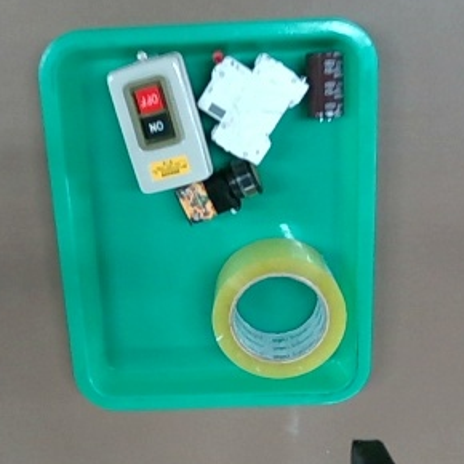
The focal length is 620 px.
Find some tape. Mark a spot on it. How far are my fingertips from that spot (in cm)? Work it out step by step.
Where the fingertips would meet: at (170, 454), depth ≈ 16.4 cm
Tape: at (288, 352), depth ≈ 53.5 cm
Forward = object depth - fingertip depth = 53.5 - 16.4 = 37.1 cm
Right of the fingertips ≈ 7.8 cm
Down from the fingertips ≈ 5.2 cm
Total distance = √(forward² + right² + down²) = √(37.1² + 7.8² + 5.2²) = 38.3 cm
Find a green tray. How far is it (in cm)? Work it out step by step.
Location: (143, 268)
Edge pixels: (207, 24), (220, 404)
Apparent size = √((220 - 207)² + (404 - 24)²) = 380 px
Physical size ≈ 33.0 cm
Depth = focal length · physical size / apparent size = 620 · 33.0 / 380 = 53.8 cm
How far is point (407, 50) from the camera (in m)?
0.497
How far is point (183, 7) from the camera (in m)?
0.490
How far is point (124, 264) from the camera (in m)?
0.553
